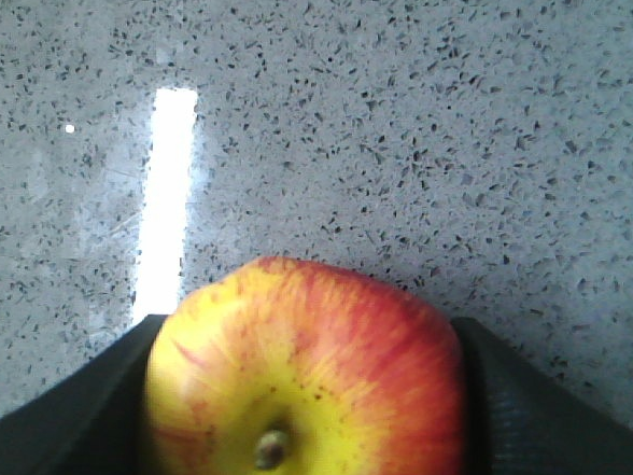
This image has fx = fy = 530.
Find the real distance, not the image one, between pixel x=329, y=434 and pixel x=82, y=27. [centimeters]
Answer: 16.1 cm
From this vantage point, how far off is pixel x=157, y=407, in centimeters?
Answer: 9.4 cm
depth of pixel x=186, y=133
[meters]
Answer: 0.170 m
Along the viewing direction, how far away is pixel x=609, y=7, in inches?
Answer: 5.8 in
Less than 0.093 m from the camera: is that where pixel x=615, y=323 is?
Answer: no
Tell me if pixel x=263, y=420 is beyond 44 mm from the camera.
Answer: yes
